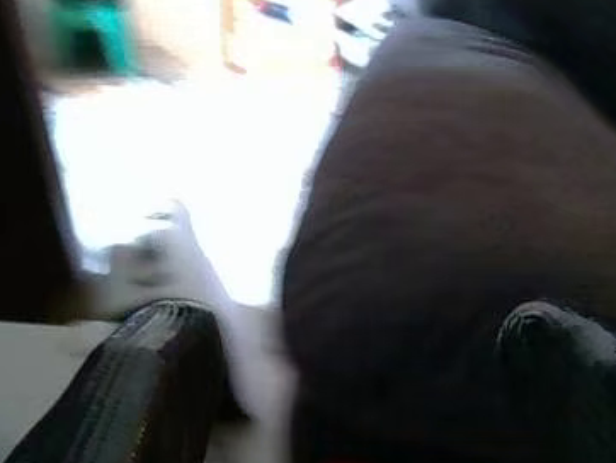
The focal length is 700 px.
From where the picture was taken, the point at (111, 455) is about 63mm away.
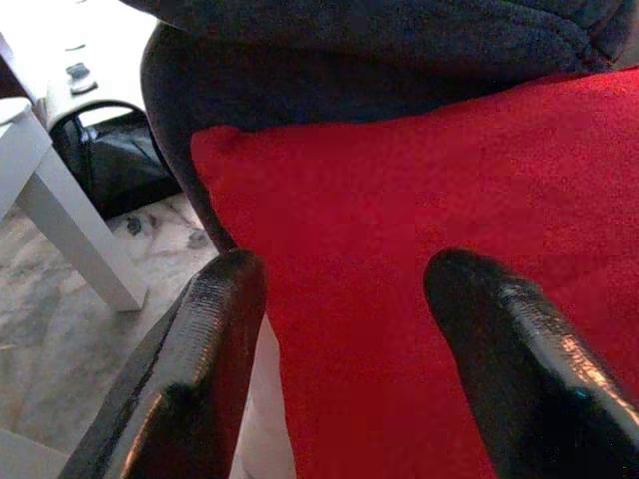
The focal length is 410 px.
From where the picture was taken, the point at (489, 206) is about 152mm away.
